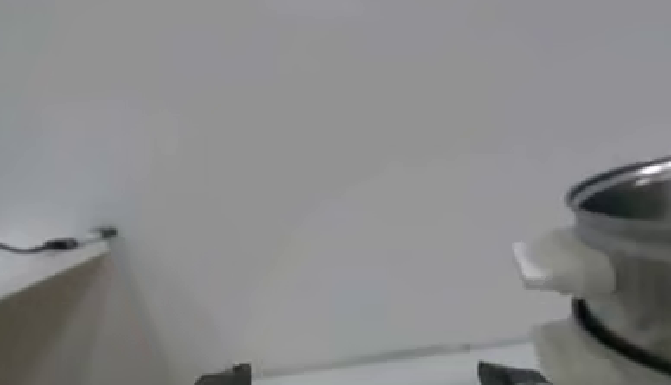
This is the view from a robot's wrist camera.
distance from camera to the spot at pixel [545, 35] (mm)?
647 mm
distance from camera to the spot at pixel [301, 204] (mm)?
719 mm
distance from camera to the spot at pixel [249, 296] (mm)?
746 mm
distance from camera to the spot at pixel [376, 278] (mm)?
716 mm
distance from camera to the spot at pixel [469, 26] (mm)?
659 mm
